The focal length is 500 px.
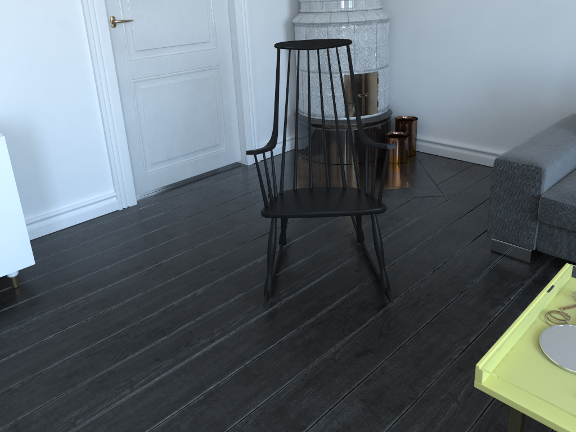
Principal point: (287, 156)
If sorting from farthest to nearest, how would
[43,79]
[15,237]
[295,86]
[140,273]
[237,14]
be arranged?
[295,86], [237,14], [43,79], [140,273], [15,237]

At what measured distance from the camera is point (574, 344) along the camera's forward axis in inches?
383

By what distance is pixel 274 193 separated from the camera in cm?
228

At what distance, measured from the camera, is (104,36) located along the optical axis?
2819mm

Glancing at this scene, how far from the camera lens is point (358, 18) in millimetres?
3373

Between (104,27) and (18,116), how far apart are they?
67 centimetres

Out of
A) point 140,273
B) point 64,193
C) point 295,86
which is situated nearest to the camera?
point 140,273

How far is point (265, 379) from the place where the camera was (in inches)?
66.1

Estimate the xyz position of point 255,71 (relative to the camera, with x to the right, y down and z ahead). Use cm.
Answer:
(-24, -64, 368)

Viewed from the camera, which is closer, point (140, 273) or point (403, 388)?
point (403, 388)

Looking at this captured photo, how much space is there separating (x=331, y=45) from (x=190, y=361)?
160 cm

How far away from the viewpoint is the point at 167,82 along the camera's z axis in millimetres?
3257

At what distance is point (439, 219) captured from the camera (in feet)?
9.05

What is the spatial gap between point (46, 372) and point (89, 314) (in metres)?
0.33

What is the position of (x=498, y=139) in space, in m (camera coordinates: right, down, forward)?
(1.45, -0.12, 3.42)

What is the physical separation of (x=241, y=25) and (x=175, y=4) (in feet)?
1.61

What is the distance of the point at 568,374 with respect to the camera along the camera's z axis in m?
9.42

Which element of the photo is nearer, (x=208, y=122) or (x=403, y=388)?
(x=403, y=388)

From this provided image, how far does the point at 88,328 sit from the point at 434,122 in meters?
2.76

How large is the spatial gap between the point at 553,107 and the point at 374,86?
116cm

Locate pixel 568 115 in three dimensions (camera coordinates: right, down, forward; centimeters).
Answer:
(173, -26, 305)

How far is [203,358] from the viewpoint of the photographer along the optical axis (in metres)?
1.79

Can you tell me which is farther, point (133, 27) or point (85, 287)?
point (133, 27)
